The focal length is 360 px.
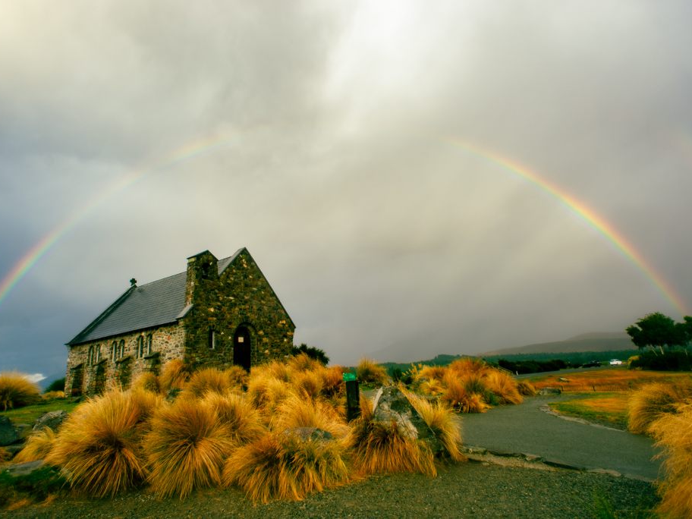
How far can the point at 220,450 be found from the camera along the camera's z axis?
6.15m

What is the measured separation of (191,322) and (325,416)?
627 inches

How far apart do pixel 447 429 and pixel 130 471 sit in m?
5.54

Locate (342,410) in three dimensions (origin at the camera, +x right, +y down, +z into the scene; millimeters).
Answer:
(-114, 3917, 9336)

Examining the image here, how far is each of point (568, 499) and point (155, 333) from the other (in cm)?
2423

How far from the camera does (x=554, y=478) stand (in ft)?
17.1

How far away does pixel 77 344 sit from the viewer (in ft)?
100

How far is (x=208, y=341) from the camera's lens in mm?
22104

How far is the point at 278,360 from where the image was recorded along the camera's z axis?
2554cm

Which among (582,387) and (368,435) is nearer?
(368,435)

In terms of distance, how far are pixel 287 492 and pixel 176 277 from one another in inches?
1109

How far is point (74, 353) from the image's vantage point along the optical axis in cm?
3076

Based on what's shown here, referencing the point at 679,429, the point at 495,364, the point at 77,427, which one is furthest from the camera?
the point at 495,364

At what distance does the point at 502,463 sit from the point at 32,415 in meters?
19.2

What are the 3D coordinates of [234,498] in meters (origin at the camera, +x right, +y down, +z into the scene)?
(-1.65, 3.53, 5.22)

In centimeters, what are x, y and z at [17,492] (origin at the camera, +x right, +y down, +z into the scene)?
(-495, 351, 519)

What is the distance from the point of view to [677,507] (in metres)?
3.60

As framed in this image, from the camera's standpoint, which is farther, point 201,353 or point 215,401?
point 201,353

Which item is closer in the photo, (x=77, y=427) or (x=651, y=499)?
(x=651, y=499)

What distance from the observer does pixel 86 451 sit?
19.3 ft

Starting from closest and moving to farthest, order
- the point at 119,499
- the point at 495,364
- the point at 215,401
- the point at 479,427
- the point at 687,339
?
the point at 119,499
the point at 215,401
the point at 479,427
the point at 495,364
the point at 687,339

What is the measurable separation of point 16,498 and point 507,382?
14.3 m

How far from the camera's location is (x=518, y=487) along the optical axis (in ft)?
16.3
